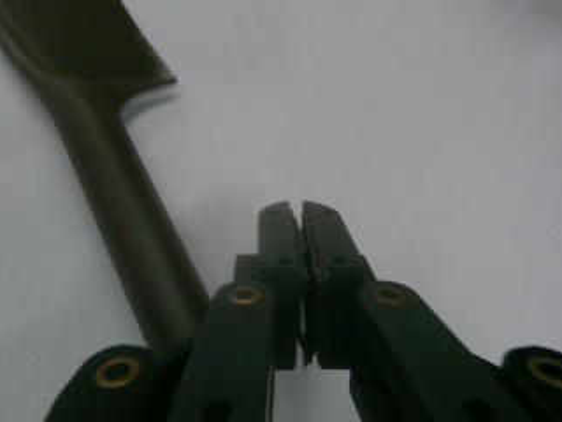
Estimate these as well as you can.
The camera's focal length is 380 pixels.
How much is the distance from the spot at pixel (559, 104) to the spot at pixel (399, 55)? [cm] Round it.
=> Approx. 12 cm
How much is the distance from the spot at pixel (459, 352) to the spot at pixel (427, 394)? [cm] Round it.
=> Approx. 1 cm
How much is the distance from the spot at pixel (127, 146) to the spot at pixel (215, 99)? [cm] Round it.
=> Approx. 6 cm
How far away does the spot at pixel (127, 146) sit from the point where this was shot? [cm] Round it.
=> Approx. 11 cm
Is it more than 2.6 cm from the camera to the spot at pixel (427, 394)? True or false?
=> True
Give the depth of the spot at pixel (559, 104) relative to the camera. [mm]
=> Approx. 254 mm
